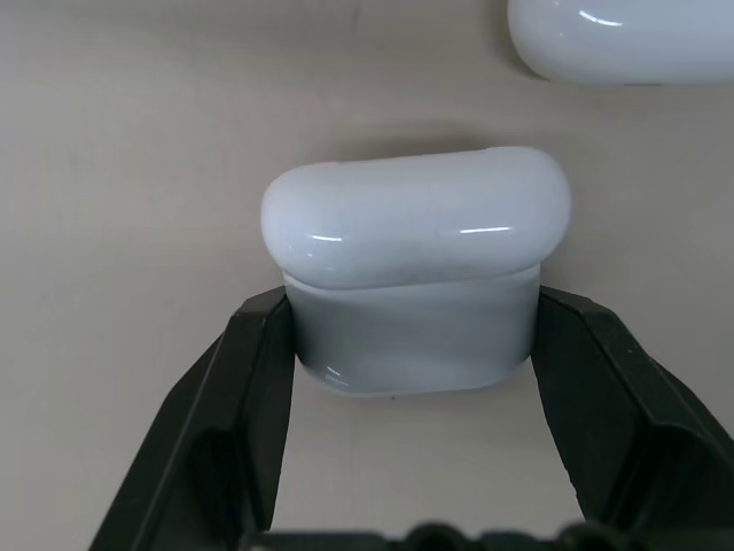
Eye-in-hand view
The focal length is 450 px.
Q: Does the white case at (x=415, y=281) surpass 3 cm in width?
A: yep
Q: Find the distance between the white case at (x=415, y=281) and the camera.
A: 79 mm
